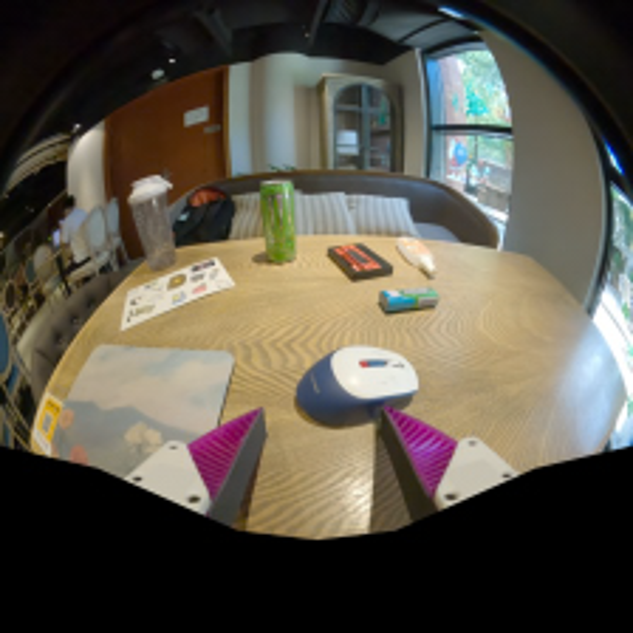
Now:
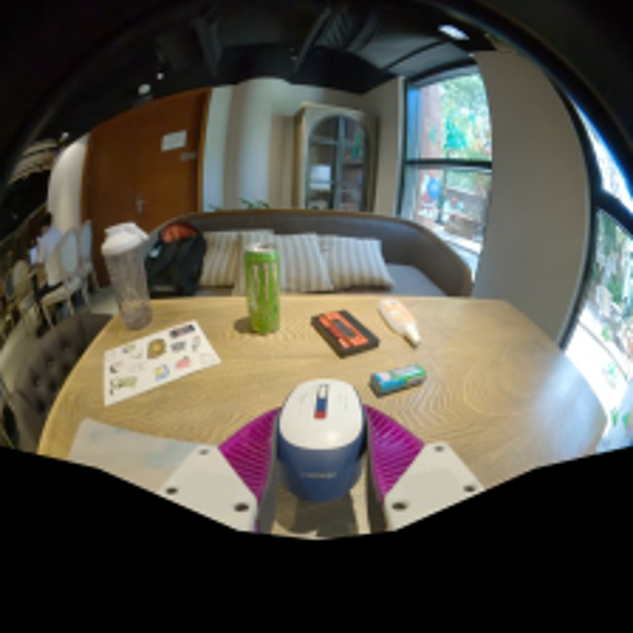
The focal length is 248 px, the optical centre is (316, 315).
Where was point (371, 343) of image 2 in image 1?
[385, 269]
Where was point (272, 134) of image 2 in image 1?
[296, 103]
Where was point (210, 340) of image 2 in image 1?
[228, 270]
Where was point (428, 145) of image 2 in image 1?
[451, 111]
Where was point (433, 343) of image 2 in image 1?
[450, 276]
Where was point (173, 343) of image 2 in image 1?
[193, 275]
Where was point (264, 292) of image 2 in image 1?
[278, 222]
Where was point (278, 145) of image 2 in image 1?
[303, 114]
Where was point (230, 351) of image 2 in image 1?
[245, 277]
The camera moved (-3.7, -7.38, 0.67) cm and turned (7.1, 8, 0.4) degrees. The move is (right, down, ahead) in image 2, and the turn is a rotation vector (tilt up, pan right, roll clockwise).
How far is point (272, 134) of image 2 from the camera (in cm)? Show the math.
Same point in image 1: (296, 103)
Lens distortion: too large to triangulate
Depth ≈ 221.4 cm
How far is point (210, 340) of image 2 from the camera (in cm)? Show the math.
Same point in image 1: (228, 270)
Lens distortion: too large to triangulate
Depth ≈ 41.2 cm
